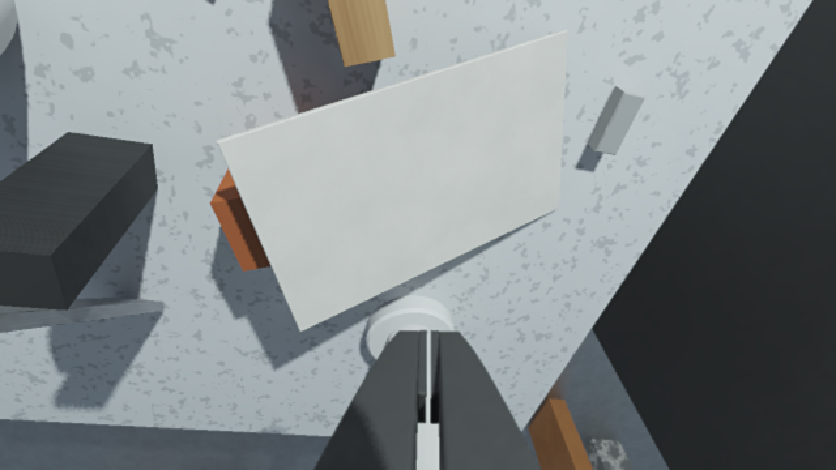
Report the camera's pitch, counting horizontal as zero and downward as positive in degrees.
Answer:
54
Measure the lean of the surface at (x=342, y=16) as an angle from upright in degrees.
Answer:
90
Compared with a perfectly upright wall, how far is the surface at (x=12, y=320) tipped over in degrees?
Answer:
0
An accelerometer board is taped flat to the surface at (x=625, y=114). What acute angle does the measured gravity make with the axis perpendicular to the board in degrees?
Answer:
0
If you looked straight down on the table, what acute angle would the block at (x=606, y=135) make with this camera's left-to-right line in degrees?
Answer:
77
